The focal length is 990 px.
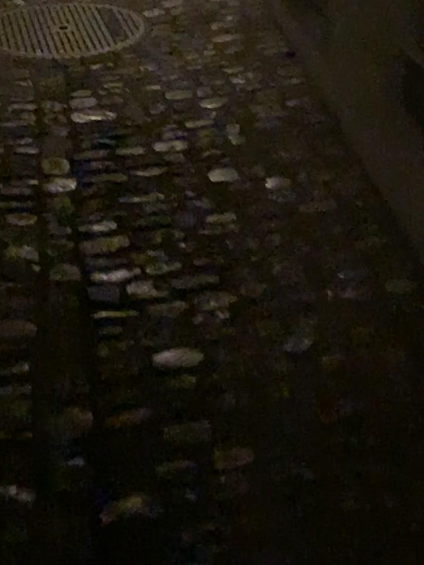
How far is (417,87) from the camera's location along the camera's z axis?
2.25 meters

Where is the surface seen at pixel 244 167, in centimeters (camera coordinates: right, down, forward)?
(9, -33, 285)

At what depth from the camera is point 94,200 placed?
2.70 metres

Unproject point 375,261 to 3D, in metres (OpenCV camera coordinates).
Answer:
(0.39, -0.05, 2.39)

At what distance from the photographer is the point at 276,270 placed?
2.37m

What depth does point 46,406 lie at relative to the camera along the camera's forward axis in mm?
1971

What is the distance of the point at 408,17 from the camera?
230 centimetres

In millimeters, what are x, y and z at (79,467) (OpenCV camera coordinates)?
(-240, 335, 1821)

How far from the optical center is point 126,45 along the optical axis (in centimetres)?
380

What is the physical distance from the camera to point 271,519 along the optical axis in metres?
1.70

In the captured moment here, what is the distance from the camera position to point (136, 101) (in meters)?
3.30

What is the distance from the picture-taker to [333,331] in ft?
7.07
